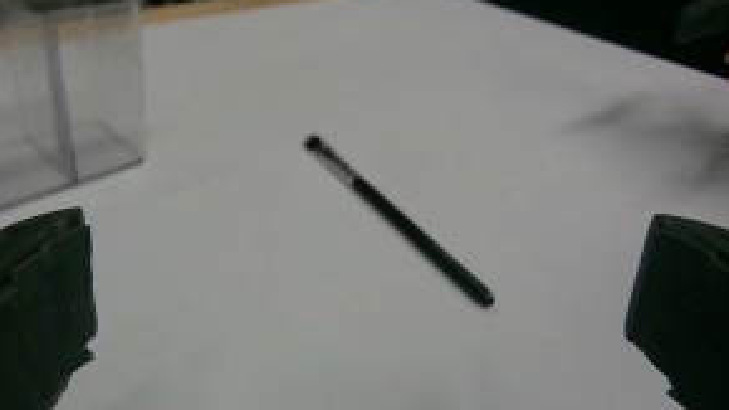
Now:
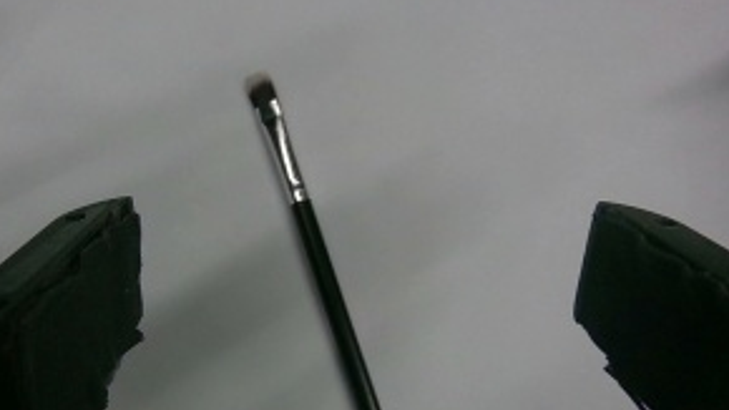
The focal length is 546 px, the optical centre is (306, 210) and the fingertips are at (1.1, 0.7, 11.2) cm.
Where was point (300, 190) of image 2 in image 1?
[352, 175]
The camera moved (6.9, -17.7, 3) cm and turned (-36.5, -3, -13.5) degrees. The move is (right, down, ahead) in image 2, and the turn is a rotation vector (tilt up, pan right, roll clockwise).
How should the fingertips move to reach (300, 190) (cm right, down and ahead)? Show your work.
In image 1: (352, 175)
Lens distortion: small
With the camera's turn undone = (352, 175) rotated by (36.5, 3, 13.5) degrees = (459, -226)
Shift in y = -226 − 190 = -416 px
Pixels from centre = -226 − 210 = -436 px
Depth = (focal length × move down − pixels from centre × move ahead) / shift = (546 × (-17.7) − (-436) × 3) / (-416) = (-9664.2 − (-1308)) / (-416) = -8356.2 / (-416) = 20.1 cm
Right of the camera = (x − centre x) × depth / focal length = (300 − 306) × 20.1 / 546 = -0.2 cm
Down from the camera = (y − centre y) × depth / focal length = (190 − 210) × 20.1 / 546 = -0.7 cm
Offset = (right, down, depth) − fingertips = (-0.2, -0.7, 20.1) − (1.1, 0.7, 11.2) = (-1.3, -1.4, 8.9) cm
Is that point where the fingertips would close? no
